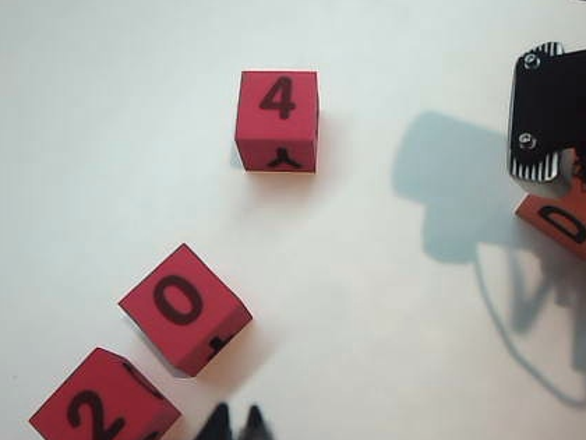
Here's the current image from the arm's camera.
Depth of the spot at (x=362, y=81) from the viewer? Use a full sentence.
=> The distance between the camera and the spot at (x=362, y=81) comes out to 18.0 inches.
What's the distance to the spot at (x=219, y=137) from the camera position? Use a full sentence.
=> The distance between the lens and the spot at (x=219, y=137) is 17.7 inches.
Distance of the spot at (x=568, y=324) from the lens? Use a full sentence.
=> In camera coordinates, the spot at (x=568, y=324) has a depth of 15.4 inches.
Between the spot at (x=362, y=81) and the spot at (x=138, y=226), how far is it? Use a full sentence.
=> Going straight from the spot at (x=138, y=226) to the spot at (x=362, y=81) covers 7.5 inches.
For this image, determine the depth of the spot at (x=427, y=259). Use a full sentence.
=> The spot at (x=427, y=259) is at a depth of 16.2 inches.
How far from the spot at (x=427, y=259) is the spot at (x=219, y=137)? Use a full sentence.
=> The straight-line distance between the spot at (x=219, y=137) and the spot at (x=427, y=259) is 6.6 inches.
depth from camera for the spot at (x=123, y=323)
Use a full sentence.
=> Relative to the camera, the spot at (x=123, y=323) sits at a depth of 16.2 inches.
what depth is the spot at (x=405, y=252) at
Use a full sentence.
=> Looking through the camera, the spot at (x=405, y=252) is about 16.3 inches away.
